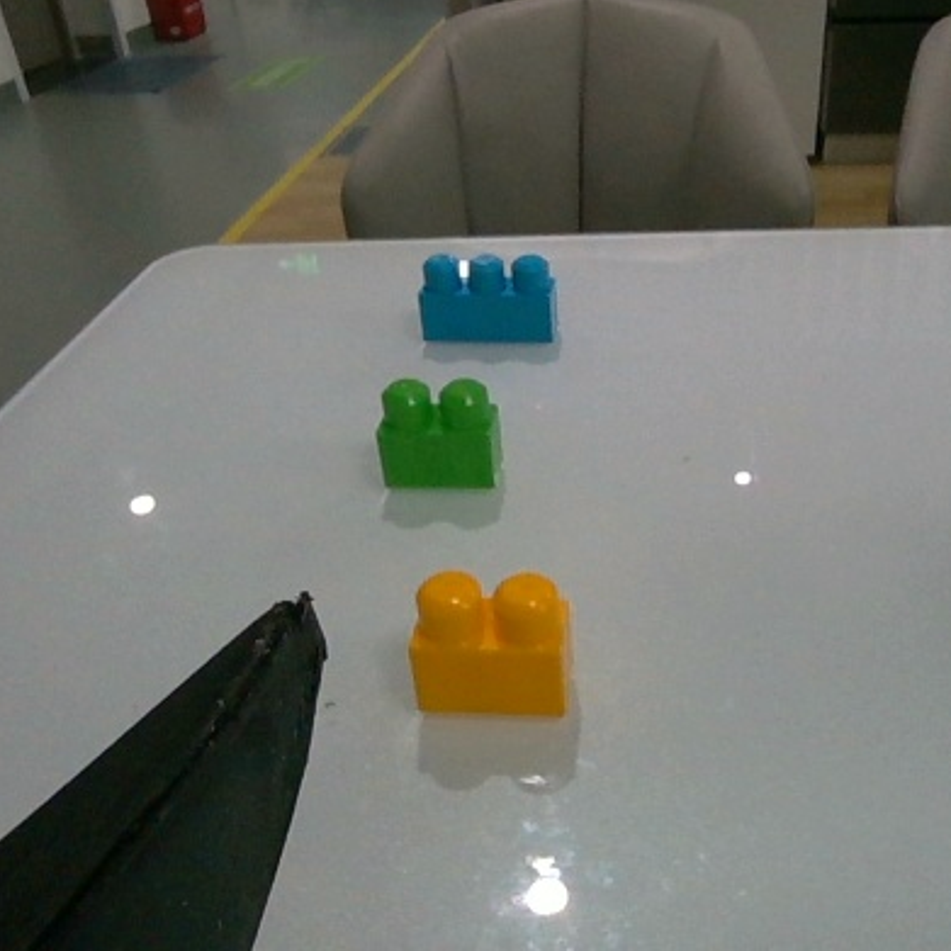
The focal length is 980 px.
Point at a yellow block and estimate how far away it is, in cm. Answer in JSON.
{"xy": [490, 645], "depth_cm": 39.3}
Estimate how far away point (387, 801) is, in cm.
37.7
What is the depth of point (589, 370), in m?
0.673
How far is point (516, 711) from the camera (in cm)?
40.8
